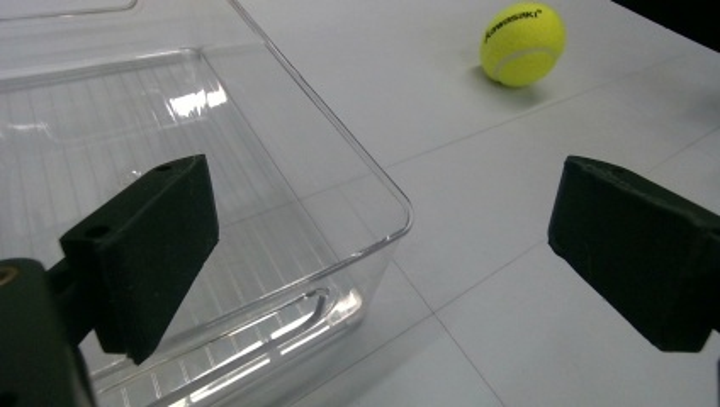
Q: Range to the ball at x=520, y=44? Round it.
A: Roughly 29 centimeters.
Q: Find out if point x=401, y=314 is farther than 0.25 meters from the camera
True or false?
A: false
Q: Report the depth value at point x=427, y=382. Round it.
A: 16 centimeters, roughly.
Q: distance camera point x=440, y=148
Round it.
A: It's 26 centimeters away.
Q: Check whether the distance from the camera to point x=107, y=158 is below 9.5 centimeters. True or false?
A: false
